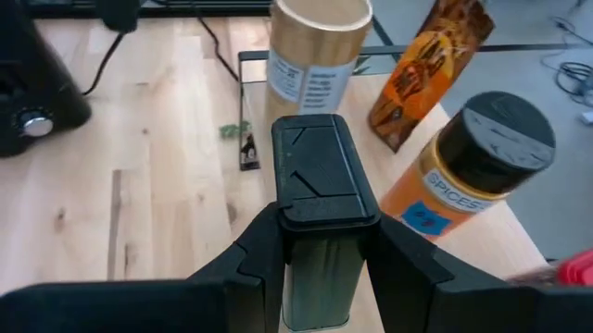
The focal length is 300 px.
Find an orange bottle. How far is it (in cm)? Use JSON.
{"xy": [491, 149], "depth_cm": 12.7}
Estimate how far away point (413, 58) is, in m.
0.240
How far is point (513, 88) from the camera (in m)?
1.924
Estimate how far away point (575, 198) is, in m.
1.499
